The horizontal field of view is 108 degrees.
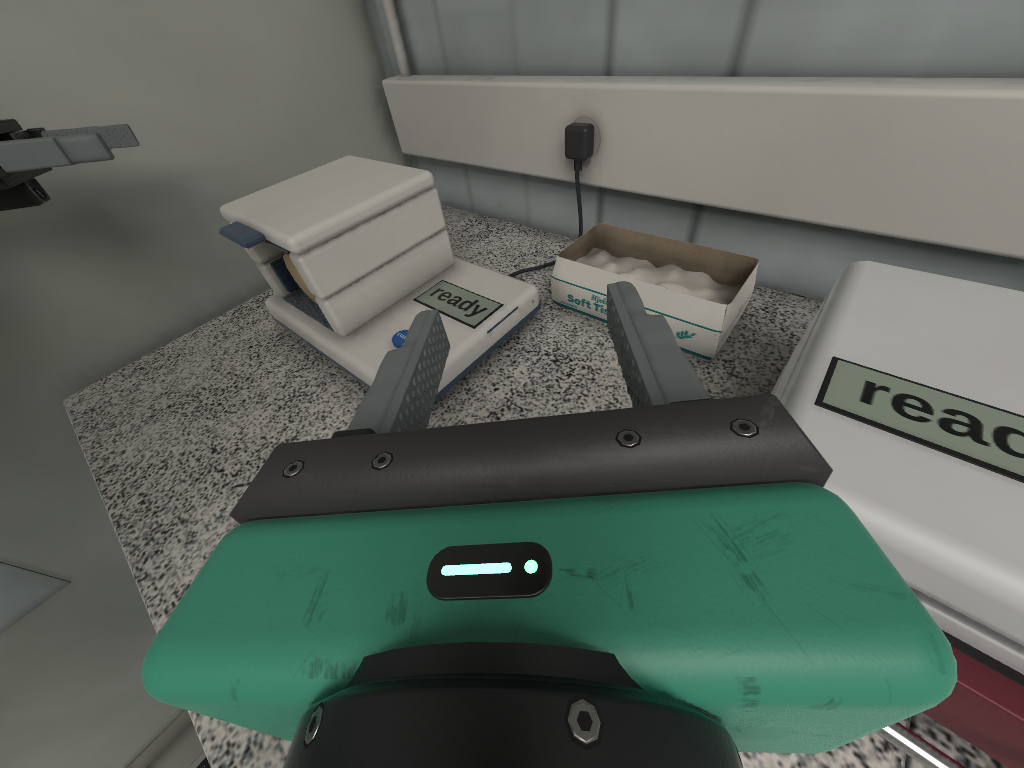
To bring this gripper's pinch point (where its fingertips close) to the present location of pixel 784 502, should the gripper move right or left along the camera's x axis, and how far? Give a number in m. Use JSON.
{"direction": "right", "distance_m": 0.036}

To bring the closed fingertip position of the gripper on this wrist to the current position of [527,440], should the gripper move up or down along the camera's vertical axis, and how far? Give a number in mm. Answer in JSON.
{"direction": "down", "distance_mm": 41}

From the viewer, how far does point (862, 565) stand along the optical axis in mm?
48

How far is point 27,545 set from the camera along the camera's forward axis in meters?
0.59

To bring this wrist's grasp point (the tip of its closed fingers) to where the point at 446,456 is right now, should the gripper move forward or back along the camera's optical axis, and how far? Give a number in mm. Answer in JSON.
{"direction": "back", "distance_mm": 86}

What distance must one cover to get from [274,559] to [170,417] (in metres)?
0.57

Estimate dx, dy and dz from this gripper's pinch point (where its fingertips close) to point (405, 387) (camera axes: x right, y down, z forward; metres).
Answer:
(-0.039, 0.030, -0.042)

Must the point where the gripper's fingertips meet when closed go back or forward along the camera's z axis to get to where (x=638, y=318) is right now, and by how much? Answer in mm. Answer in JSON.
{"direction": "back", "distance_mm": 37}

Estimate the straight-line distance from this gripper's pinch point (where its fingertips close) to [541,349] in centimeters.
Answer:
32.5

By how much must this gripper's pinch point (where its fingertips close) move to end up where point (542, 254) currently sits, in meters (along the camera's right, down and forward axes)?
(0.048, -0.195, 0.484)

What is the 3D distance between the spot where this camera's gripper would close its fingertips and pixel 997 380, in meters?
0.27

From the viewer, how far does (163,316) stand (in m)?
0.61

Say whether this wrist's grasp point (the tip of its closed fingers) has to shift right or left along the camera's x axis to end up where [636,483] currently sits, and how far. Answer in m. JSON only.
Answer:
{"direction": "right", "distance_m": 0.016}

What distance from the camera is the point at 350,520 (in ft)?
0.22

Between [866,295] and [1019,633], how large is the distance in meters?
0.20

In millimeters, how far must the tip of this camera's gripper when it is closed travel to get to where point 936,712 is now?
291

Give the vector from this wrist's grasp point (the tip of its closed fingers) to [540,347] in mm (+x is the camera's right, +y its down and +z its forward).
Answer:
(32, -19, 325)

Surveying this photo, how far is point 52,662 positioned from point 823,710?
119.5cm

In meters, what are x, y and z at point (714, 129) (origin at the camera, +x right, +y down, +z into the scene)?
(0.222, -0.280, 0.409)

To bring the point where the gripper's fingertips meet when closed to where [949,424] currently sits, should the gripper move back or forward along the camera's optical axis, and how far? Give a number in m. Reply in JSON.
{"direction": "forward", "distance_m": 0.028}
